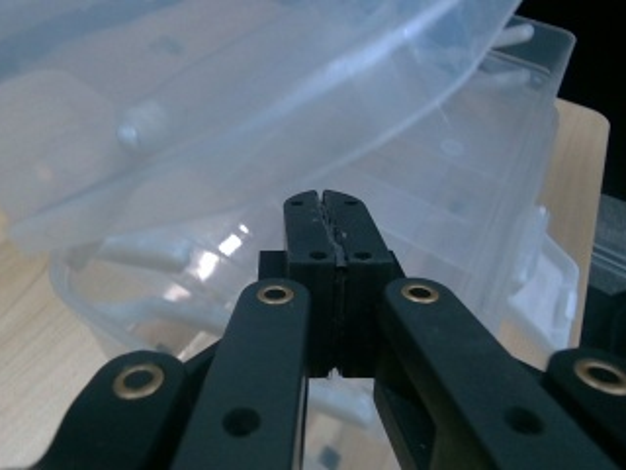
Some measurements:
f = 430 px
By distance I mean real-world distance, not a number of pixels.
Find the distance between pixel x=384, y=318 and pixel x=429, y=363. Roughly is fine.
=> About 2 cm apart.
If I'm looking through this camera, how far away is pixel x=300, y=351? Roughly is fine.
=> Roughly 6 cm from the viewpoint.
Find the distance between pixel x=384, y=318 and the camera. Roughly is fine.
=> Pixel x=384, y=318 sits about 8 cm away.
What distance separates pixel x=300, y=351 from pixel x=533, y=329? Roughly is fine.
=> Looks like 21 cm.
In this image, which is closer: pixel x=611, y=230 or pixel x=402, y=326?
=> Pixel x=402, y=326 is closer.
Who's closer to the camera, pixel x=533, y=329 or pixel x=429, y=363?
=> Pixel x=429, y=363 is nearer the lens.
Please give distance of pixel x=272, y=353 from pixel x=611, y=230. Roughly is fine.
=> That's roughly 151 cm.
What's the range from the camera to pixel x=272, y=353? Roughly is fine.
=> It's roughly 6 cm from the lens.
